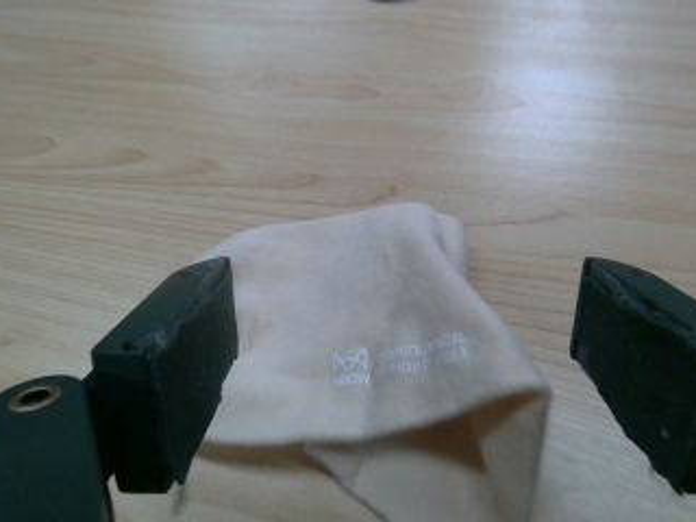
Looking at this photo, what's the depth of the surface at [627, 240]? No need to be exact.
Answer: 0.17 m.
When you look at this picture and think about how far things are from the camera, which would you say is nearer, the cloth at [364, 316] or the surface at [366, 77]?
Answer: The cloth at [364, 316].
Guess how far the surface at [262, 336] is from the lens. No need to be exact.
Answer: 0.16 m.
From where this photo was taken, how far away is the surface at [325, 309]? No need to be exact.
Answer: 0.16 m.
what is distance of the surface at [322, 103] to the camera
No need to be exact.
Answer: 0.22 m.
